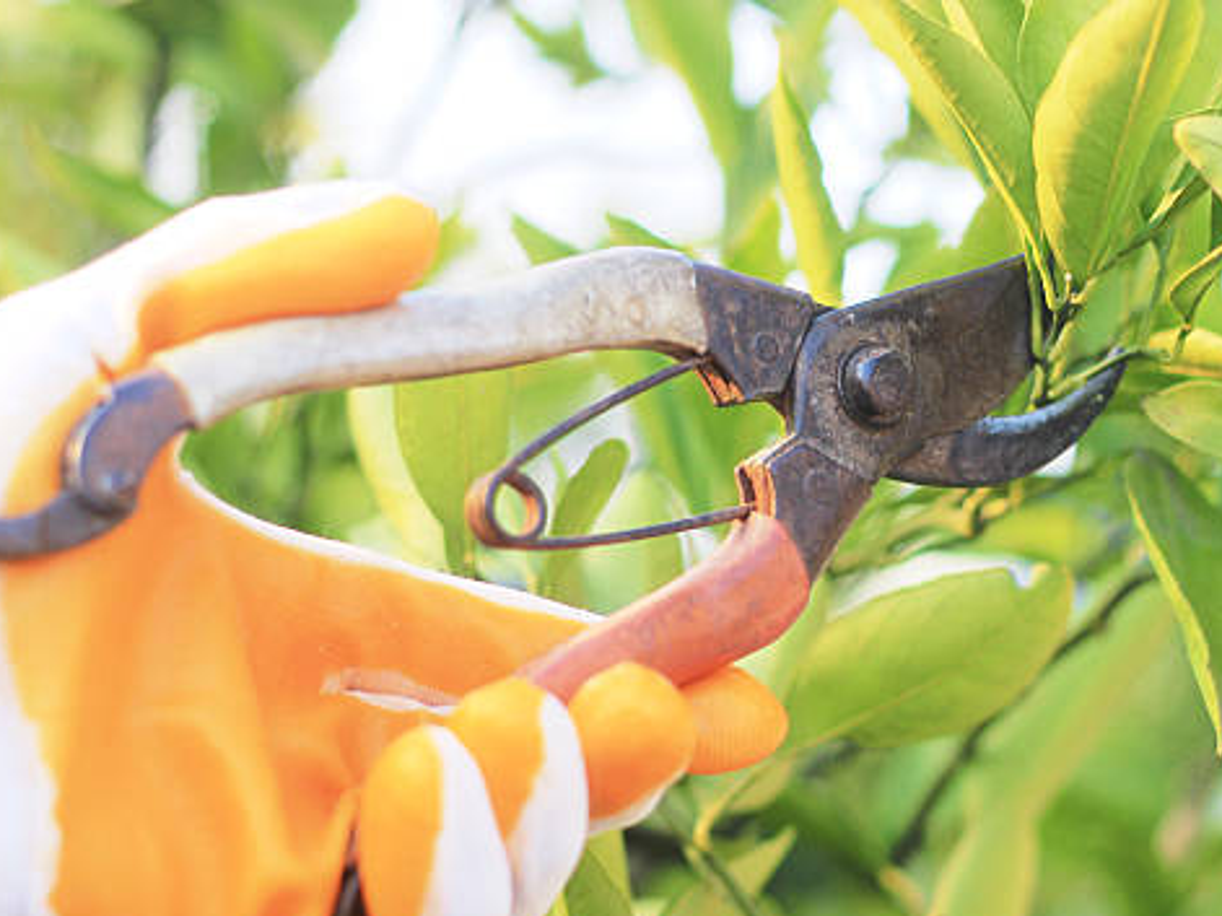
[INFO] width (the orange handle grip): 0.6 inches
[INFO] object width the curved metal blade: 0.5 inches
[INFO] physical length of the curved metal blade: 1.9 inches
